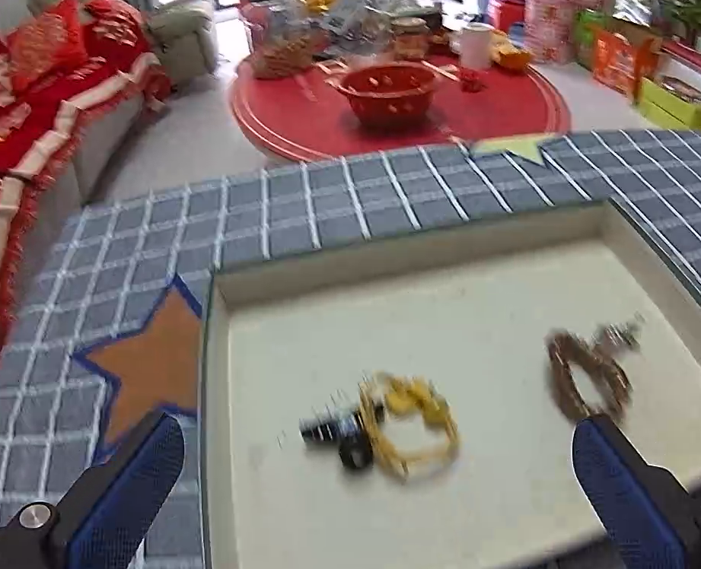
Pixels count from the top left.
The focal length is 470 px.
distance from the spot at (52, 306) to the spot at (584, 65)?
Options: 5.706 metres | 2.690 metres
2.690 metres
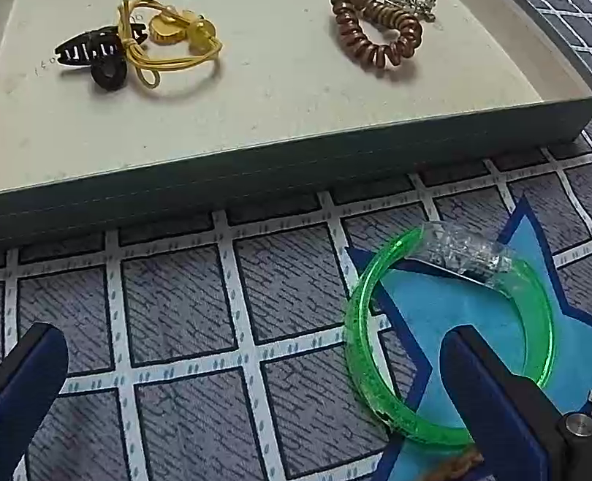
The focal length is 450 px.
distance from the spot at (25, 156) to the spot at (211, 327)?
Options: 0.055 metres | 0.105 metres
0.105 metres
